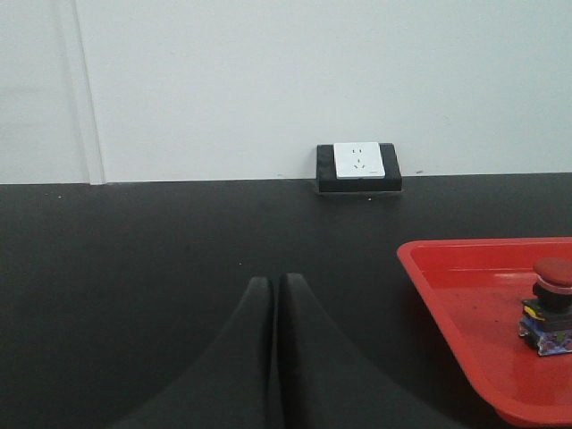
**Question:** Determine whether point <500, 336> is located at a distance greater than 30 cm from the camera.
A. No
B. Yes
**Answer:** B. Yes

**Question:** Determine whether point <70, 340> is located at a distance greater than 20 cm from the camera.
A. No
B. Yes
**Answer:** B. Yes

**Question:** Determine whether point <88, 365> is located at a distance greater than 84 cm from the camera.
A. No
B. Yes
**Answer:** A. No

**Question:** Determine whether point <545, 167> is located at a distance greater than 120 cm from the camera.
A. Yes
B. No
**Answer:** B. No

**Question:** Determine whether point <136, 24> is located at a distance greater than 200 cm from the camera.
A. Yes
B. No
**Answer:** B. No

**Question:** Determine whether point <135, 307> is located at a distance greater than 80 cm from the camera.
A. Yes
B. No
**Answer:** B. No

